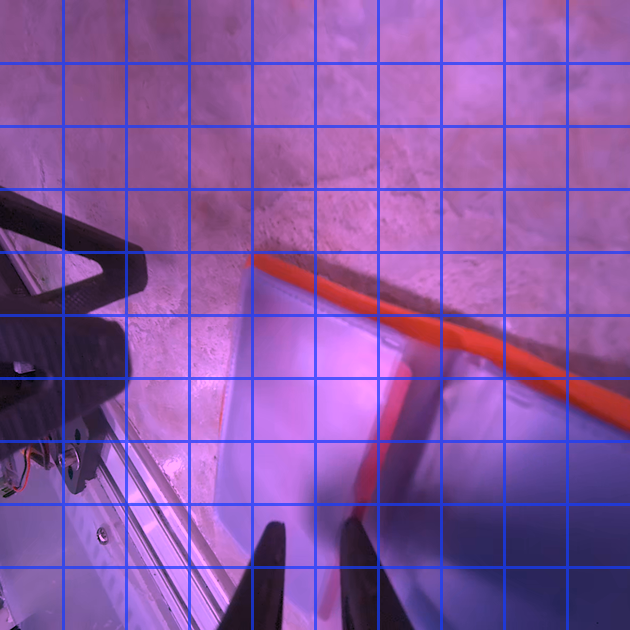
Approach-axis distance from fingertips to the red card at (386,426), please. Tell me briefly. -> Something like 0.2 inches.
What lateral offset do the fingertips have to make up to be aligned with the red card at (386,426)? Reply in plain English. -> 0.8 inches right to line up with the red card at (386,426).
